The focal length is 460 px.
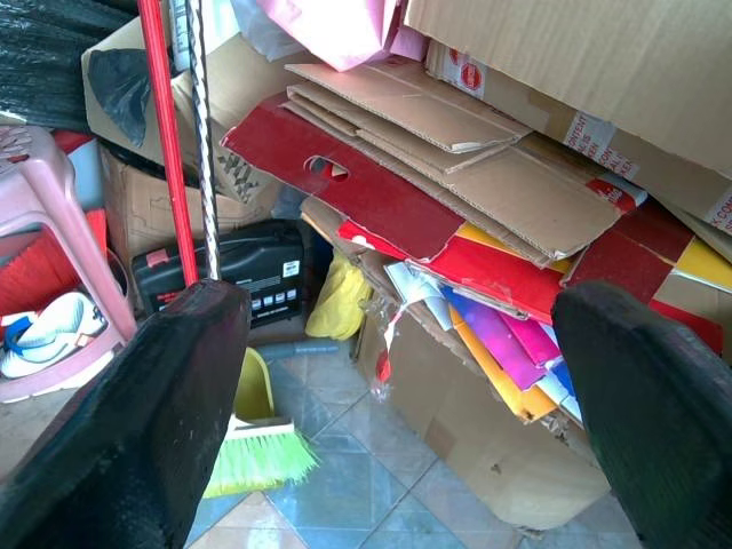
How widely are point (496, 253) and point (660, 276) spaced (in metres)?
0.14

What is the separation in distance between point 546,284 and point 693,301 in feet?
0.42

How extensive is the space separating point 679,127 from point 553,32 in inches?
5.11

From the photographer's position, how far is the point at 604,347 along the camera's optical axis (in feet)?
0.27

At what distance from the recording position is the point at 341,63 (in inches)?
20.75

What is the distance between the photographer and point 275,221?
943 mm

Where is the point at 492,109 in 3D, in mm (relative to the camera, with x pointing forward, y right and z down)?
(522, 140, -174)

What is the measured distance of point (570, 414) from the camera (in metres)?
0.40

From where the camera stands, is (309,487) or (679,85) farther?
(309,487)

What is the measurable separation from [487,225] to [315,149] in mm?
204

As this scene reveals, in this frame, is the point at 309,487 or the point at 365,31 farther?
the point at 309,487

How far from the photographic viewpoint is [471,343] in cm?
44.4

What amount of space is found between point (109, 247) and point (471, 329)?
2.786 feet

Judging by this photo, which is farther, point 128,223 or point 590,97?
point 128,223

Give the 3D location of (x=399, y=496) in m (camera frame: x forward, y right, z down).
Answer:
(0.829, 0.059, 0.413)

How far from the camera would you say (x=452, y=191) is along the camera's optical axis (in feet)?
1.39

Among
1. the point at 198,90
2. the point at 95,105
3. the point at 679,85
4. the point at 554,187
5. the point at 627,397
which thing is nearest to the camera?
the point at 627,397

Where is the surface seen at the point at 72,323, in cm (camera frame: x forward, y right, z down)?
(84.5, -53.3, 10.5)

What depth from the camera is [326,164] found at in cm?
48.4

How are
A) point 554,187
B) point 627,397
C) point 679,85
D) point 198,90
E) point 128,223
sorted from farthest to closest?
1. point 128,223
2. point 198,90
3. point 554,187
4. point 679,85
5. point 627,397

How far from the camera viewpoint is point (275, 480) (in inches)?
31.32

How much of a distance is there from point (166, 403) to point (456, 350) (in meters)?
0.41

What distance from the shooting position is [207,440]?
0.256 feet
